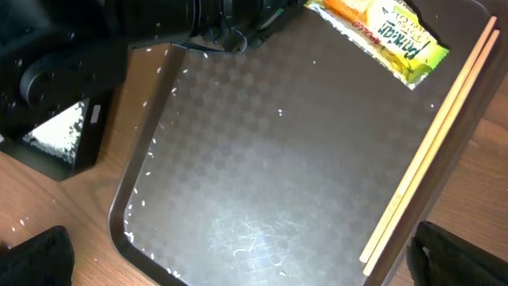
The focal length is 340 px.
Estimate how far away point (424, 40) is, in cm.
30.2
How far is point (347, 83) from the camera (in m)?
0.329
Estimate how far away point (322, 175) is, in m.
0.339
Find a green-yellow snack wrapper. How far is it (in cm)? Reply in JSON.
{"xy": [370, 15], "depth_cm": 31.3}
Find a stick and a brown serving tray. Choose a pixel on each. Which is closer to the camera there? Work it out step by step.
Stick: pixel (436, 124), depth ≈ 30.1 cm
Brown serving tray: pixel (284, 129), depth ≈ 35.3 cm
Comparison: 30.1 < 35.3
Closer: stick
